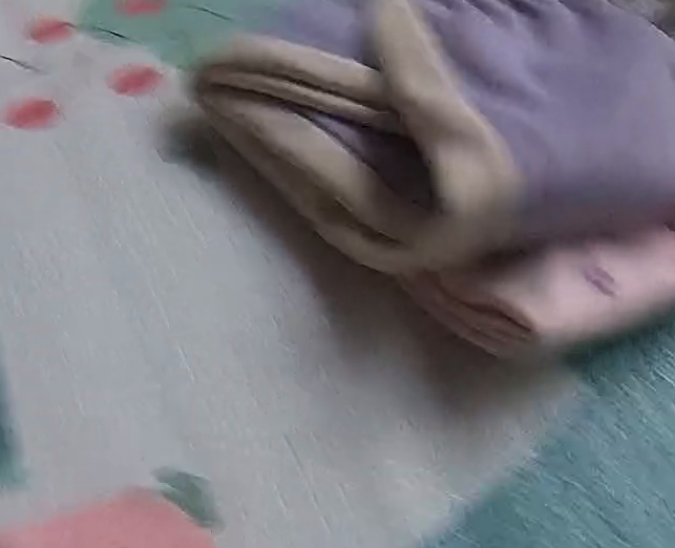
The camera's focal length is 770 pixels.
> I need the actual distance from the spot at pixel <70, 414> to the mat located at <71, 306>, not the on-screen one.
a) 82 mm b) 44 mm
b
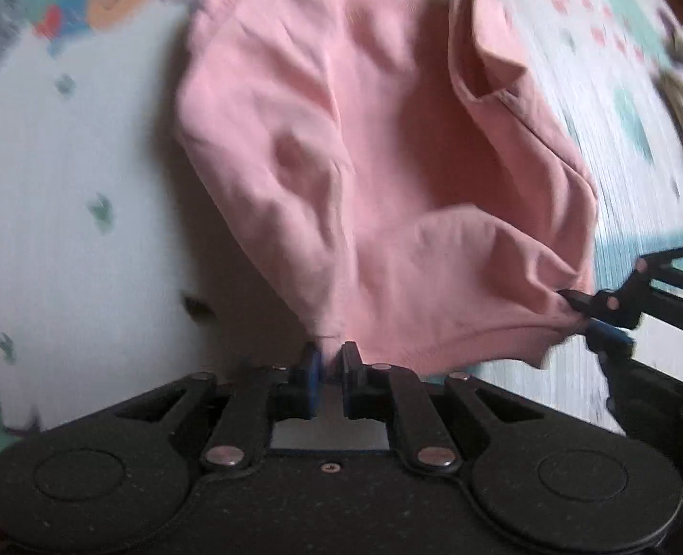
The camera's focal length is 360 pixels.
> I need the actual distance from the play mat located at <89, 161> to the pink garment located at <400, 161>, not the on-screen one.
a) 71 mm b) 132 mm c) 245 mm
c
